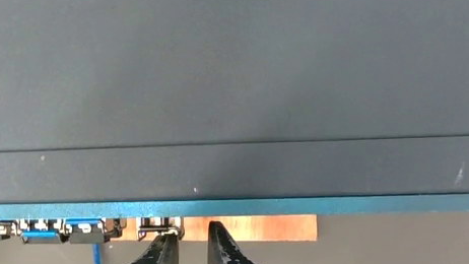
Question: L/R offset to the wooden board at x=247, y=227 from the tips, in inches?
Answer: That's 1.9 inches to the right.

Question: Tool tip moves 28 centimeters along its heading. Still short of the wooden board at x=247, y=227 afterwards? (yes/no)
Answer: No

